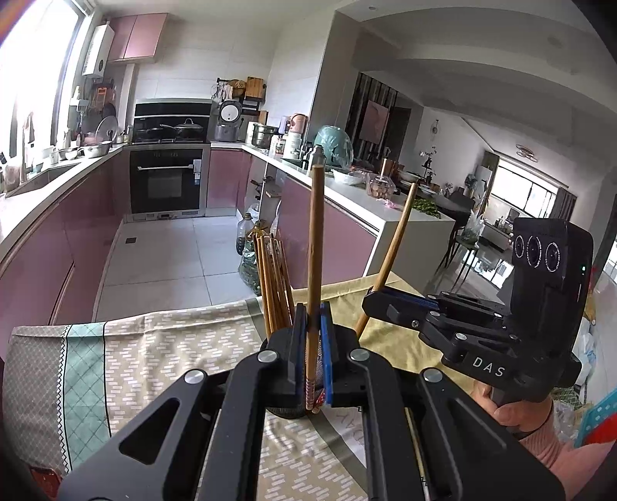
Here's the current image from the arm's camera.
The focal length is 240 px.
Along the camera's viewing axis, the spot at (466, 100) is 2632 millimeters out.
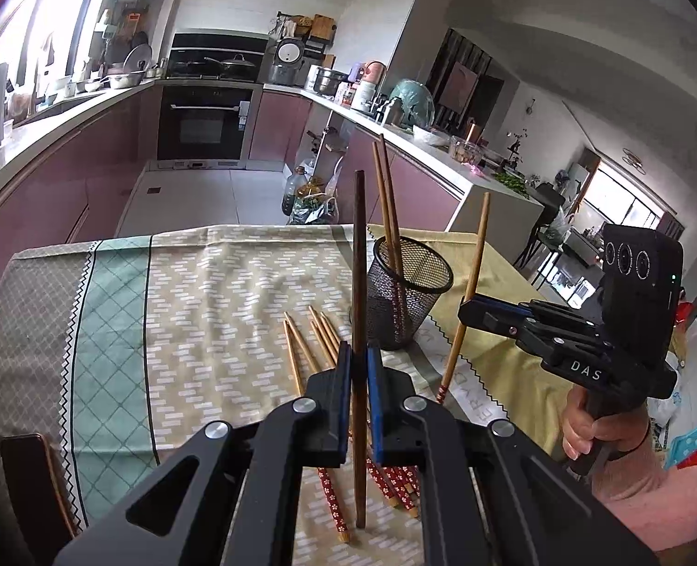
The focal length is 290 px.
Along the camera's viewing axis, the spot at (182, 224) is 1496 millimeters out.
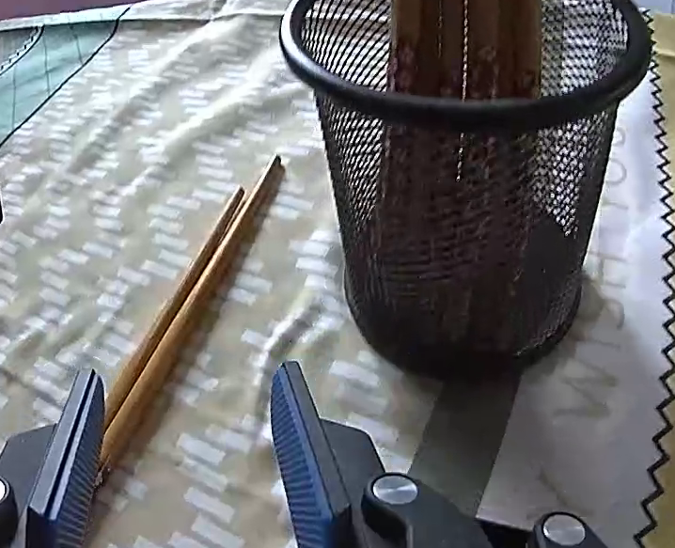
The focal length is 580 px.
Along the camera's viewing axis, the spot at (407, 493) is 84 millimeters out.
